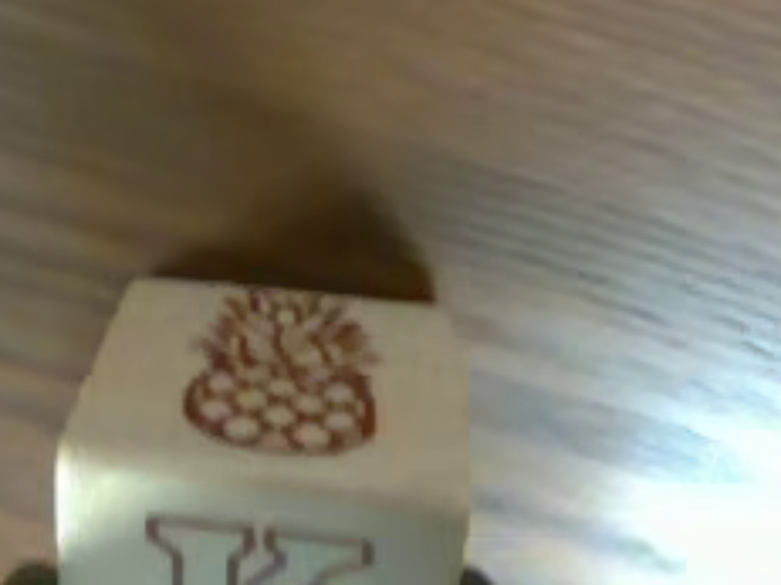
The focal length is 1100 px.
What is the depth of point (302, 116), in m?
0.097
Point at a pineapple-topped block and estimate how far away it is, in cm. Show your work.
Location: (265, 451)
Opposite edges: (58, 504), (462, 541)
Apparent size = √((462 − 58)² + (541 − 504)²) = 406 px
True size ≈ 2.9 cm
Distance from the camera = focal length × true size / apparent size = 1100 × 2.9 / 406 = 7.9 cm
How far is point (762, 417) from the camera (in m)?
0.107
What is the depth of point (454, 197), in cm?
10.0
